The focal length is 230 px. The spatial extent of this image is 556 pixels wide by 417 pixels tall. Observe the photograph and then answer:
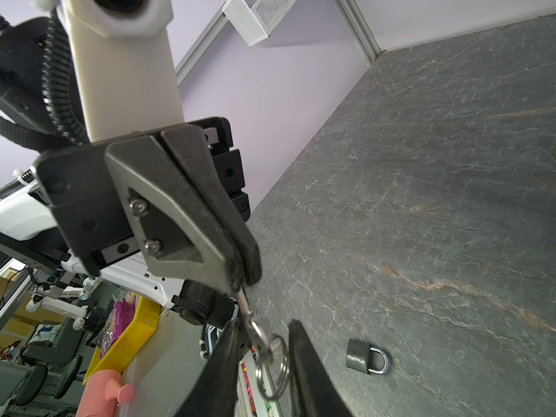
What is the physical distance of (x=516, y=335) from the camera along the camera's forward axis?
0.241 m

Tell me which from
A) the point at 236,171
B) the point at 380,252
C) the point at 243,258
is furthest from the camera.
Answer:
the point at 380,252

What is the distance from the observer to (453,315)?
0.279 meters

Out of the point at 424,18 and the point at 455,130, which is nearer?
the point at 455,130

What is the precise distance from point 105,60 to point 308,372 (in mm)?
129

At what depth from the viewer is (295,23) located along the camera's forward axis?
650 millimetres

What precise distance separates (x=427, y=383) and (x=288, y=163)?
622 mm

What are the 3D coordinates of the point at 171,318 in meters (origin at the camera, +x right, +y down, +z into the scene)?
(-0.342, 0.327, 0.733)

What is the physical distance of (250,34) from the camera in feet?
1.783

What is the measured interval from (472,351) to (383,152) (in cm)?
33.3

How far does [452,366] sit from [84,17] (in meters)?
0.376

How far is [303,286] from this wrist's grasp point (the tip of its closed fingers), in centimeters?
36.5

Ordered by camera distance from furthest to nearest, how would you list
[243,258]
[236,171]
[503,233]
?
1. [503,233]
2. [236,171]
3. [243,258]

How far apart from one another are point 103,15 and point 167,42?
0.087 ft

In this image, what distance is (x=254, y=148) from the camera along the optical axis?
730 millimetres

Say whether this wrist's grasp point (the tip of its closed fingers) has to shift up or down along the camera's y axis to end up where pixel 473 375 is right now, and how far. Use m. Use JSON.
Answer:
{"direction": "down", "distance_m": 0.104}

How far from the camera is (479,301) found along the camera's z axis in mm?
271

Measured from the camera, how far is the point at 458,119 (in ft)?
1.334

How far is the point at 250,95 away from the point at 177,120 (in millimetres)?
611

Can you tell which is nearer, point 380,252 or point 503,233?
point 503,233

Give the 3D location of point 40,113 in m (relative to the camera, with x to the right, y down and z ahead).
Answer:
(-0.149, -0.056, 0.135)

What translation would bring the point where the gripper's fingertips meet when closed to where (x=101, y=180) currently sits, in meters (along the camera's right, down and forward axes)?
(-0.075, -0.060, 0.007)

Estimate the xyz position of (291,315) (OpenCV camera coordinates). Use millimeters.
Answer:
(22, 179, 428)

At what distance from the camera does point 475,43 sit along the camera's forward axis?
1.533 ft

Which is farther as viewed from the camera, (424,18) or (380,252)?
(424,18)

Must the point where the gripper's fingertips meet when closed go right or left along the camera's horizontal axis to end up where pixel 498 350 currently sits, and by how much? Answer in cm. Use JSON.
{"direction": "right", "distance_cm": 21.7}

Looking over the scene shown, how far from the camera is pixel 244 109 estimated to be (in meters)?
0.682
